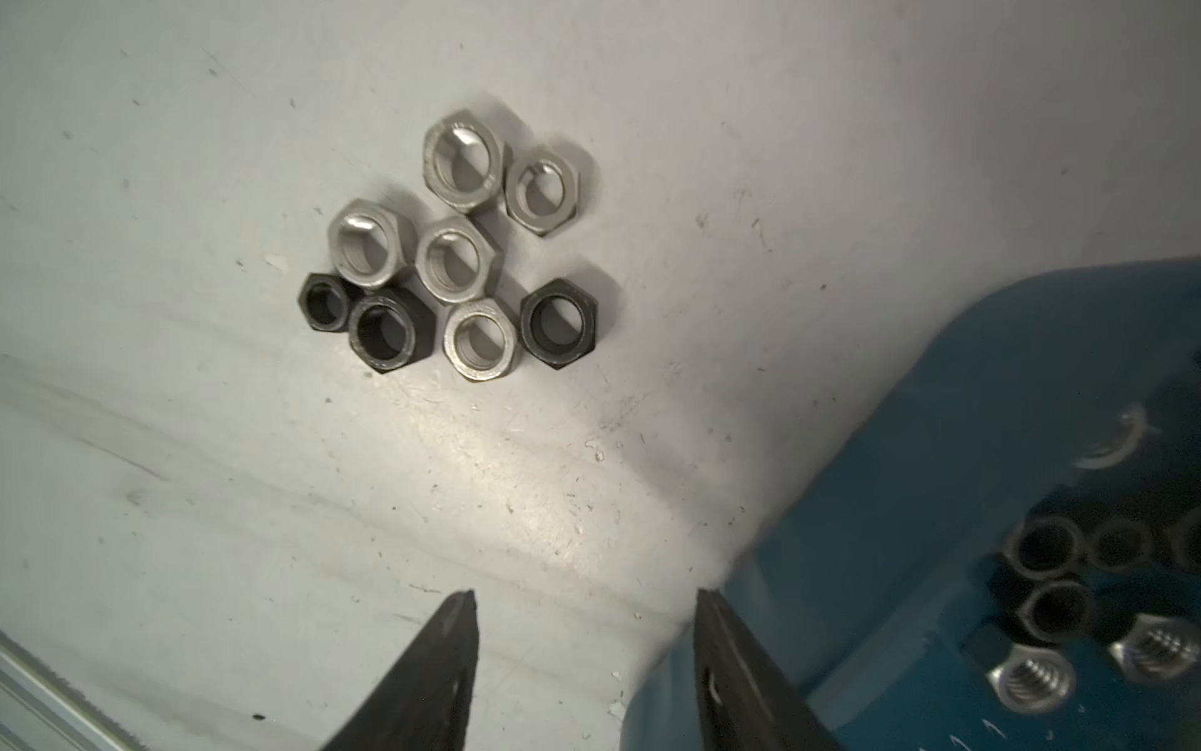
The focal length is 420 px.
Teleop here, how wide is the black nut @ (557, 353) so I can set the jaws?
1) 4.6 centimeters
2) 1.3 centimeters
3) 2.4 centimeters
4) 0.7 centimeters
3
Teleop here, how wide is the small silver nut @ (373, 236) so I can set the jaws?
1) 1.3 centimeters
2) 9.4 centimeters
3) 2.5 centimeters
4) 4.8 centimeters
3
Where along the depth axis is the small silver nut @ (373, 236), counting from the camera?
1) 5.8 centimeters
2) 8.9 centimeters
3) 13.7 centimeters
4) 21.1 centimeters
3
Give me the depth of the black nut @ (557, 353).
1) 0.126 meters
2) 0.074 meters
1
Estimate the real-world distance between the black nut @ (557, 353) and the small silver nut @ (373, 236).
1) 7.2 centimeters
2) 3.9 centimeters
1
